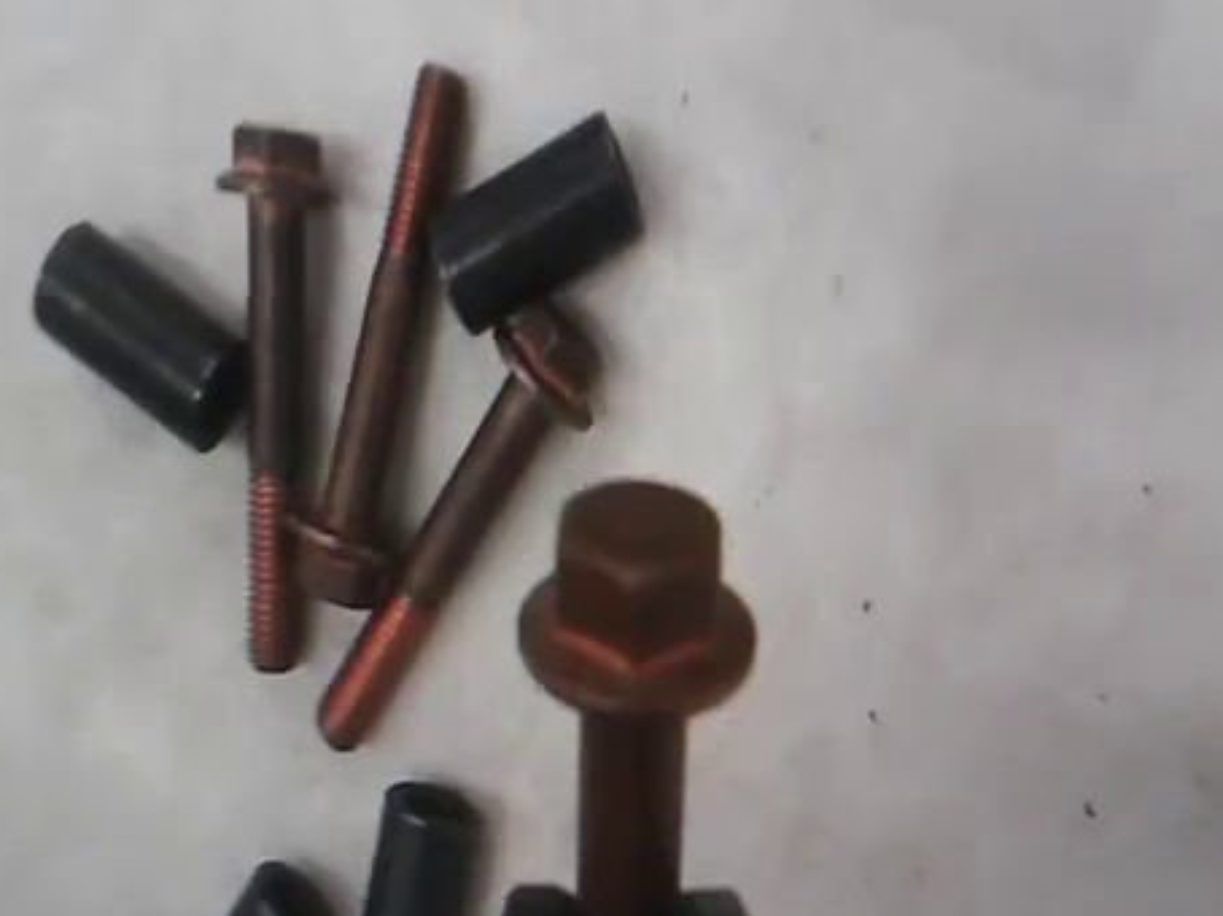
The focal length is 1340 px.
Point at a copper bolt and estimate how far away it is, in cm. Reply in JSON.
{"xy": [340, 553], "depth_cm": 21.9}
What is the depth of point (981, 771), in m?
0.21
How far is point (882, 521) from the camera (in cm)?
20.7
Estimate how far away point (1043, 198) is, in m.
0.19
